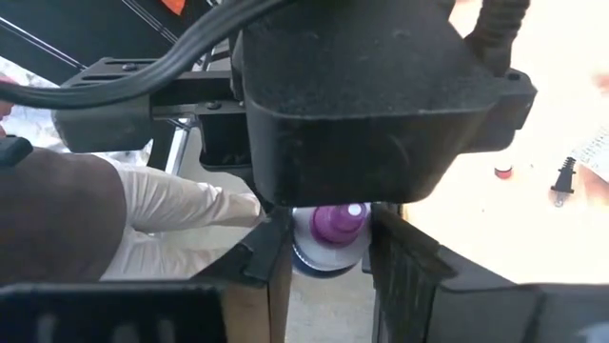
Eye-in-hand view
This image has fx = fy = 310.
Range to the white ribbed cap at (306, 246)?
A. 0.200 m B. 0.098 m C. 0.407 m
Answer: B.
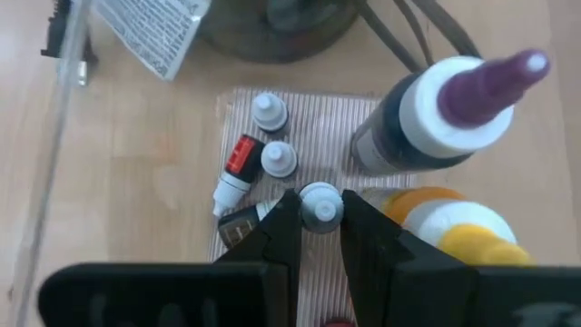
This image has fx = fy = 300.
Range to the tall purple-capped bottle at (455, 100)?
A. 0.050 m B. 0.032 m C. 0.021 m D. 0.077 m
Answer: D.
